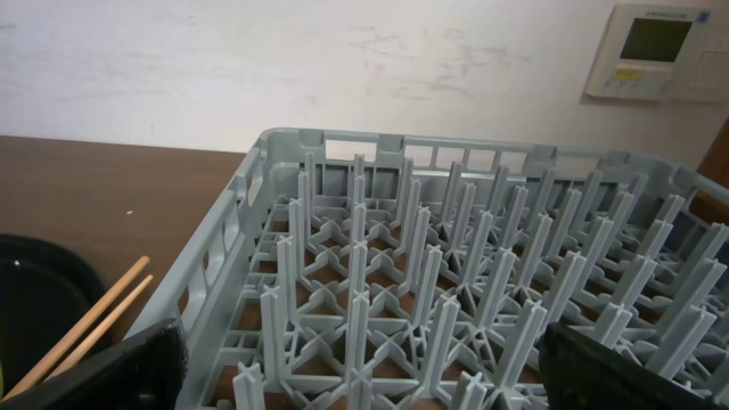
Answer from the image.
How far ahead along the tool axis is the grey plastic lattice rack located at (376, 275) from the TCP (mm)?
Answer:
229mm.
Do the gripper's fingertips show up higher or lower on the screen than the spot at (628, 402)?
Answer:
Higher.
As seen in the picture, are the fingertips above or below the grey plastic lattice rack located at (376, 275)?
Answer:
Below.
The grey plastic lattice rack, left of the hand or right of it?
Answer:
Right.
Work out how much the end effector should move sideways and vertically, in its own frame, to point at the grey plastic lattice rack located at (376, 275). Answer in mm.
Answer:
13mm to the right, then 143mm down.
